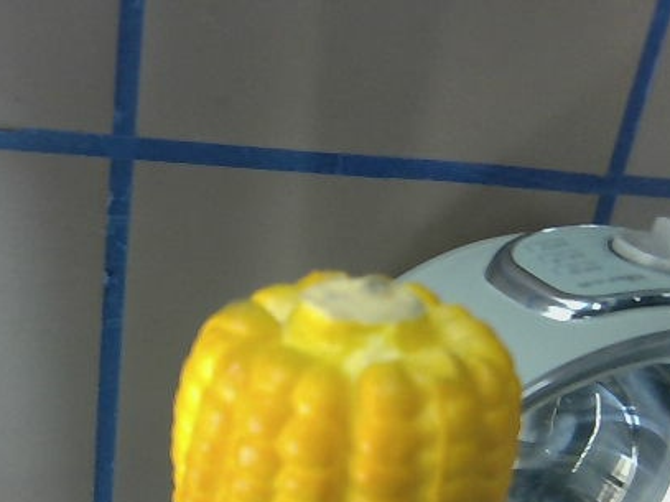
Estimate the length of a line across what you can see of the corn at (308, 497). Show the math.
Actual span ≈ 4.7 cm
Edges: (173, 497), (504, 497)
Apparent span = 504 − 173 = 331 px
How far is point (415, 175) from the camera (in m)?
0.357
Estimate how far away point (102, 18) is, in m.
0.306
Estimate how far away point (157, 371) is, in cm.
37.1
